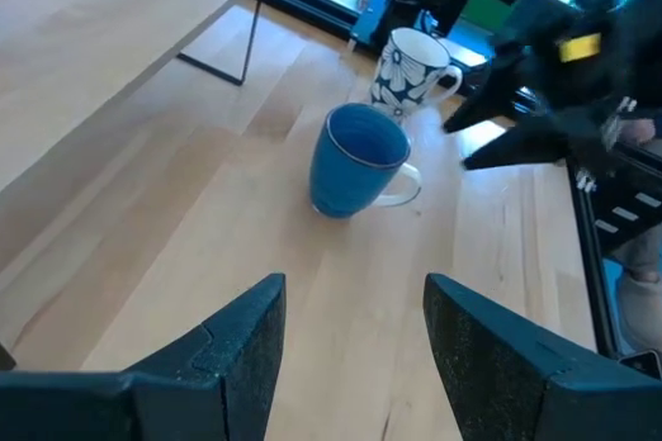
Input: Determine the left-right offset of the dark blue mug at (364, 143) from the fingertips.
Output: From here, 0.042 m right.
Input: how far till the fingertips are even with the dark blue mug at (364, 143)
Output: The dark blue mug at (364, 143) is 0.350 m ahead.
